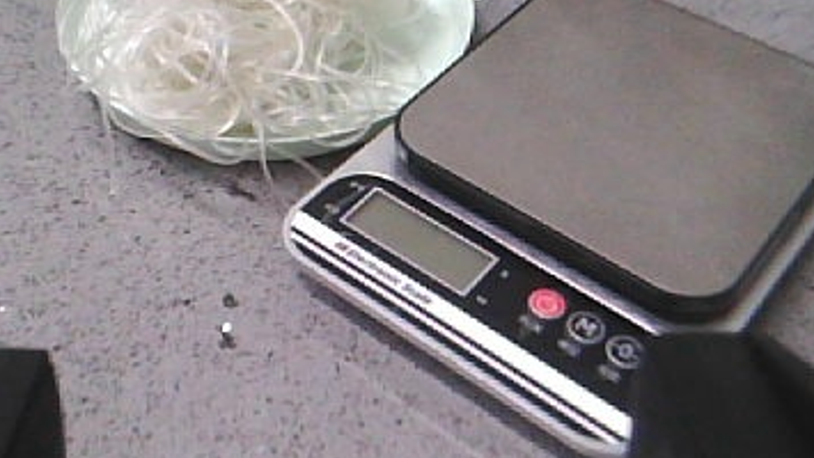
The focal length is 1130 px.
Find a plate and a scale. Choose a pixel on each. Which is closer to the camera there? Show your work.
Plate: pixel (436, 37), depth ≈ 49.9 cm
Scale: pixel (615, 175), depth ≈ 40.8 cm
Comparison: 40.8 < 49.9
Closer to the camera: scale
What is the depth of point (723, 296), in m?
0.370
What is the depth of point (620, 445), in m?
0.346
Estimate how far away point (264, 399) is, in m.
0.379
